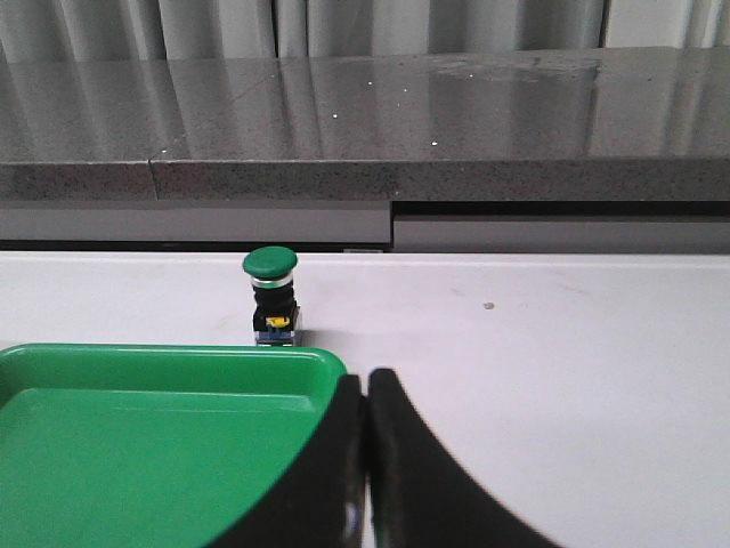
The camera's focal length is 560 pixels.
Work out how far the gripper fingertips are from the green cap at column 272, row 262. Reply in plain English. About 28.4 cm from the green cap at column 272, row 262.
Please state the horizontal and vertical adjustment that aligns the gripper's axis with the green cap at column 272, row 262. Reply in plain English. It's 6.7 cm left and 6.7 cm down in the gripper's frame.
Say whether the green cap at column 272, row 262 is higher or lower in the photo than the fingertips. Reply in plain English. The green cap at column 272, row 262 is higher in the photo.
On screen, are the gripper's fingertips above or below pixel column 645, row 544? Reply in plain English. The gripper's fingertips appear above pixel column 645, row 544 in the photo.
